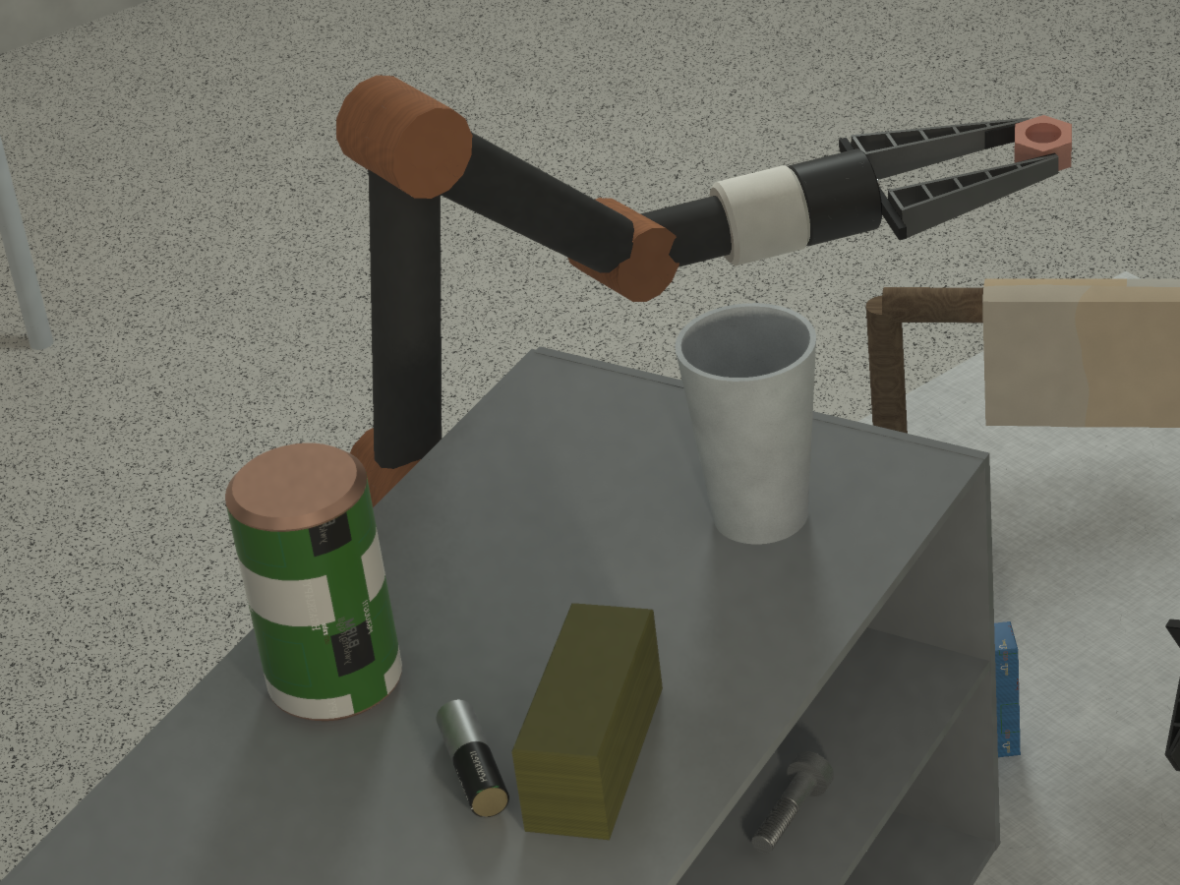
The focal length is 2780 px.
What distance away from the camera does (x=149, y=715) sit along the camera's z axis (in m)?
2.74

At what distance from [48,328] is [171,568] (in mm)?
509

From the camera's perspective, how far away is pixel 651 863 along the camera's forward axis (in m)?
1.22

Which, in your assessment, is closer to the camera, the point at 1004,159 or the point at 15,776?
the point at 15,776

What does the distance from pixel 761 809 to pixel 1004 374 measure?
0.37 metres

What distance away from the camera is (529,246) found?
3.39 m

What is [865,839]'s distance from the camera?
55.77 inches

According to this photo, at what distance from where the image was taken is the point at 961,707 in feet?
4.91

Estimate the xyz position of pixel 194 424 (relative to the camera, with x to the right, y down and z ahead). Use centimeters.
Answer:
(-44.9, -2.1, 314.9)

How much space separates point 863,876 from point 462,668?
352mm

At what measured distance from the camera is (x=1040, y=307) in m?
1.65

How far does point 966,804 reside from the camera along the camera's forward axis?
62.70 inches

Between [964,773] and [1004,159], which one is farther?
[1004,159]

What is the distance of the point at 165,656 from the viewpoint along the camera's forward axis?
281.0 centimetres

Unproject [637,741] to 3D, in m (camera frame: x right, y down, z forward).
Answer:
(0.022, 0.138, 1.277)

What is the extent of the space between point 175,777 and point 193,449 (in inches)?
71.89

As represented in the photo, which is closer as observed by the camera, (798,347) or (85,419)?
(798,347)
